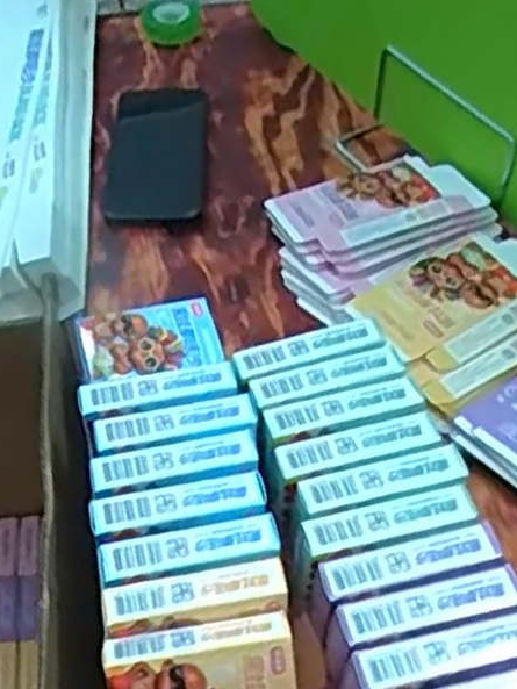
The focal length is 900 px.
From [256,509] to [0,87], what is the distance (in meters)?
0.452

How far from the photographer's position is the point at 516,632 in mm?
436

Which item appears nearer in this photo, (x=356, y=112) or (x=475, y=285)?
(x=475, y=285)

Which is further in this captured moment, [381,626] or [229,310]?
[229,310]

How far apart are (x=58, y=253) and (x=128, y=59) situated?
28.9 centimetres

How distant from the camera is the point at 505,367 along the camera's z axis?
2.000 feet

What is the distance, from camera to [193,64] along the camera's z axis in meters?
0.841

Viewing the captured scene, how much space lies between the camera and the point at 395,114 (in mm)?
779

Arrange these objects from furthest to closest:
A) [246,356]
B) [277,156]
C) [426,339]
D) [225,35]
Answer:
[225,35], [277,156], [426,339], [246,356]

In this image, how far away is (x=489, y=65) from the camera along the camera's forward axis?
979mm

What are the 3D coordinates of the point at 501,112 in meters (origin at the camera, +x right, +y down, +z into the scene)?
(0.262, -0.251, 1.012)

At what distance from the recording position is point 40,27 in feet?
2.521

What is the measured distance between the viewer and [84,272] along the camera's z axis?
66.0 cm

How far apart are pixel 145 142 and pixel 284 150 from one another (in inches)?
4.61

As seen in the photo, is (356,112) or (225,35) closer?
(356,112)

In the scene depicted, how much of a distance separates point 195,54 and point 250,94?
8.3 centimetres

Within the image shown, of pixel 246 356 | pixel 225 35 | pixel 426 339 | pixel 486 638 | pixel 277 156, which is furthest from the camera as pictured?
pixel 225 35

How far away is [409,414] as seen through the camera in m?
0.513

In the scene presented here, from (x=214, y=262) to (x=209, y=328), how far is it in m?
0.086

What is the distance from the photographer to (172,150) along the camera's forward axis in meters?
0.759

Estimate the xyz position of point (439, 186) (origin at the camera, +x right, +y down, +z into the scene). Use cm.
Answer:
(13.4, -11.7, 68.7)

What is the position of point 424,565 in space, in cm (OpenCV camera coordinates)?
(8.4, 11.2, 45.6)

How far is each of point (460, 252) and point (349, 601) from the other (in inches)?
12.33
